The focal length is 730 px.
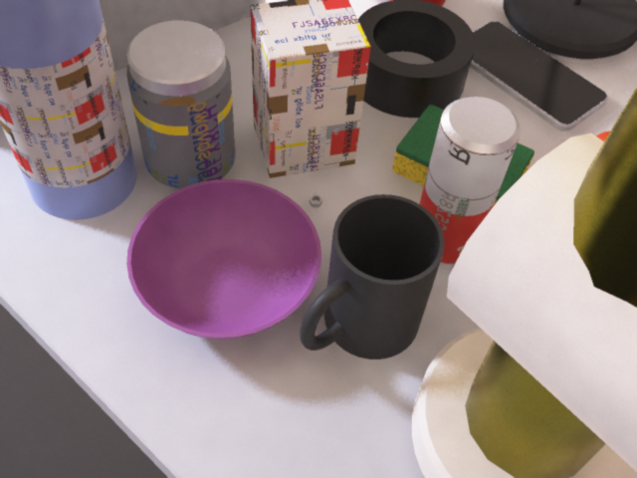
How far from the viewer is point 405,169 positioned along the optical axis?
2.042 feet

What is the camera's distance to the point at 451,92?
2.187 feet

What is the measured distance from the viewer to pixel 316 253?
20.96 inches

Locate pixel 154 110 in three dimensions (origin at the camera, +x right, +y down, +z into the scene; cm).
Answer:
(-12.0, -9.4, 53.6)

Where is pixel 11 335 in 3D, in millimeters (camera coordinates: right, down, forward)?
(-548, 171, 1309)

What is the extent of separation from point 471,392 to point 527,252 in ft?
0.534

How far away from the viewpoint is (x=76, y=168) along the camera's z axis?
1.778 feet

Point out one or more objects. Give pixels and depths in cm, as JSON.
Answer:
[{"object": "box", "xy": [308, 84], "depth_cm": 54.9}, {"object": "mug", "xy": [369, 302], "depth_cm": 46.7}, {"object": "phone", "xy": [534, 77], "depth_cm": 70.6}]

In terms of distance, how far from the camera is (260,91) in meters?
0.586

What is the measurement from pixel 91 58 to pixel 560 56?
475 millimetres

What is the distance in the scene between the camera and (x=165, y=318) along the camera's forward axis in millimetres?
497

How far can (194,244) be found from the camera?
0.570m

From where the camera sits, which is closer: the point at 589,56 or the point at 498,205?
the point at 498,205

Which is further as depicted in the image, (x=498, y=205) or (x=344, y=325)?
(x=344, y=325)

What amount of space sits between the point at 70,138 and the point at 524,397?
0.349m

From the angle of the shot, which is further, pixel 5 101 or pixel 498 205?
pixel 5 101

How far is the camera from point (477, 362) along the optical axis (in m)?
0.490

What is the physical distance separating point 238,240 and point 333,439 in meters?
0.175
